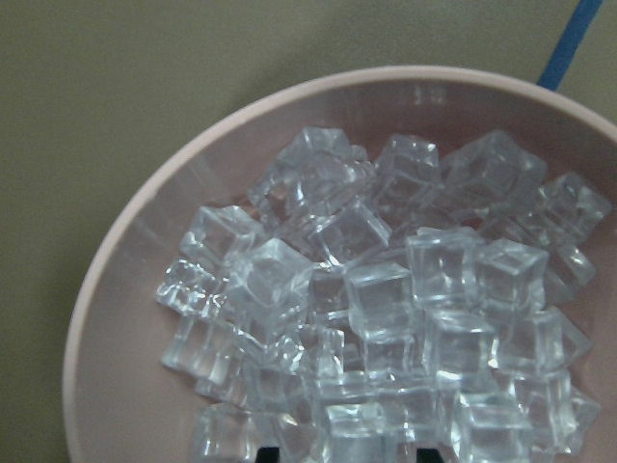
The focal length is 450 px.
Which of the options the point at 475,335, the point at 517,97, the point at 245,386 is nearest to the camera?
the point at 517,97

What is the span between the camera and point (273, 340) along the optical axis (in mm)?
172

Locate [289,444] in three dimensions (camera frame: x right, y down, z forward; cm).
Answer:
(-0.8, 8.7, 18.1)

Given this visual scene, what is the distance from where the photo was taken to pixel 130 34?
20.8 cm

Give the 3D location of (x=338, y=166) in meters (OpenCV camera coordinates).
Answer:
(0.010, -0.022, 0.154)

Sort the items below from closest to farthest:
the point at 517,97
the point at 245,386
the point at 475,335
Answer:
the point at 517,97 → the point at 475,335 → the point at 245,386

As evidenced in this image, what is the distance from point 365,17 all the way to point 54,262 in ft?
0.63

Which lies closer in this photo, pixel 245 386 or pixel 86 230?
pixel 245 386

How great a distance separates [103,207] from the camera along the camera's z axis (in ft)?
0.72

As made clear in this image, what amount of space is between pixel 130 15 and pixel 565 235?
0.678 ft

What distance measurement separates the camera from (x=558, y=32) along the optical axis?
207 mm

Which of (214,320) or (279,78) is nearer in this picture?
(214,320)

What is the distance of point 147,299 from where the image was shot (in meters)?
0.16

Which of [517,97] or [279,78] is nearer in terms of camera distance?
[517,97]

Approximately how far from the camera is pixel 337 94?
123 mm

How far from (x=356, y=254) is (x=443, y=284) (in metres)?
0.03

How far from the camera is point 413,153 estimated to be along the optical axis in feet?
0.55

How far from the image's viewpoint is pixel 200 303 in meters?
0.17

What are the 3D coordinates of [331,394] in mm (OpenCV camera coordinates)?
(8, 61, 164)

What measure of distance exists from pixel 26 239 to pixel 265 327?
13.9 centimetres

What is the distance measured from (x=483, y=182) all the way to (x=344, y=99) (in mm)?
63

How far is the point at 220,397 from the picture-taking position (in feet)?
0.61

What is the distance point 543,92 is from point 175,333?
153 mm
